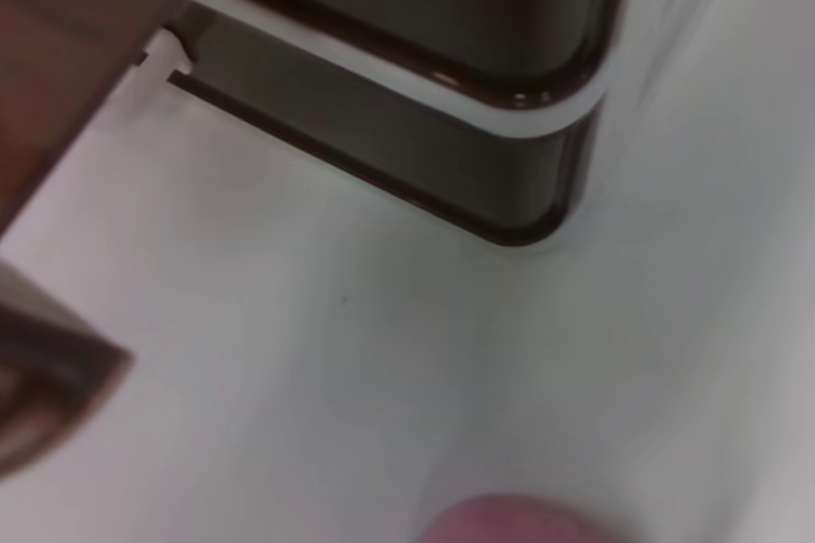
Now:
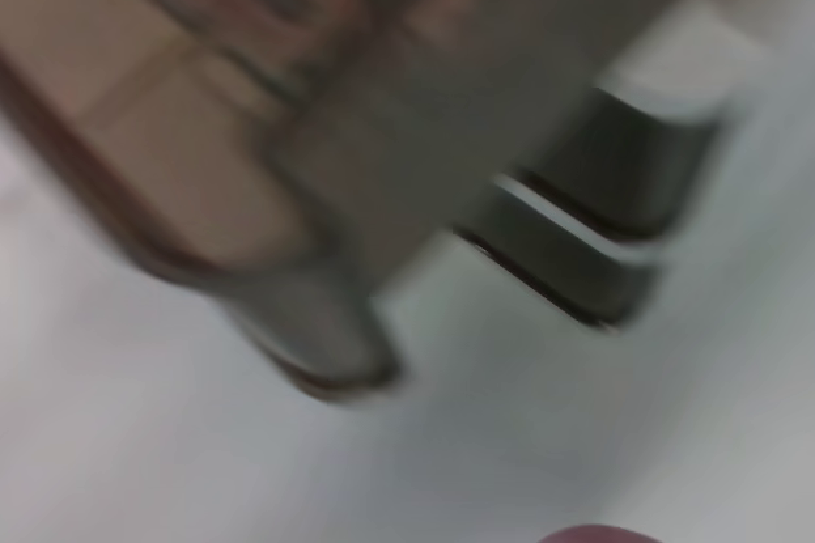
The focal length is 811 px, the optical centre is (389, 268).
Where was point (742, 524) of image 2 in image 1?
[751, 473]
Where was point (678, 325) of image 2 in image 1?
[621, 220]
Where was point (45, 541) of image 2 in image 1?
out of view
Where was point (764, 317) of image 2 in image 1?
[734, 186]
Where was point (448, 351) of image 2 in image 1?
[319, 316]
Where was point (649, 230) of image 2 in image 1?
[544, 80]
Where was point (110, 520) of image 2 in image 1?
out of view
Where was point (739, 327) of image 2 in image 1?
[704, 207]
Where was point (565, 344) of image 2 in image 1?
[476, 276]
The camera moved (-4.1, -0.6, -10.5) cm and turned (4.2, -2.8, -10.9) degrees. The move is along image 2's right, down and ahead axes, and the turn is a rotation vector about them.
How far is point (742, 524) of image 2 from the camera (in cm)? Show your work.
Match in image 1: (751, 473)
Lens distortion: small
Without the rotation = (751, 473) rotated by (-4.2, 2.8, 10.9) degrees = (755, 615)
Parallax in y = 615 - 524 = 91 px
Pixels from centre = 615 - 268 = 347 px
Depth = (focal length * move down - pixels from centre * move ahead) / parallax = (811 * (-0.6) - 347 * (-10.5)) / 91 = (-486.6 - (-3643.5)) / 91 = 3156.9 / 91 = 34.7 cm
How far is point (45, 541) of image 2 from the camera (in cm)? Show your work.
Match in image 1: out of view, so can't triangulate
Depth by eye: about 36.1 cm
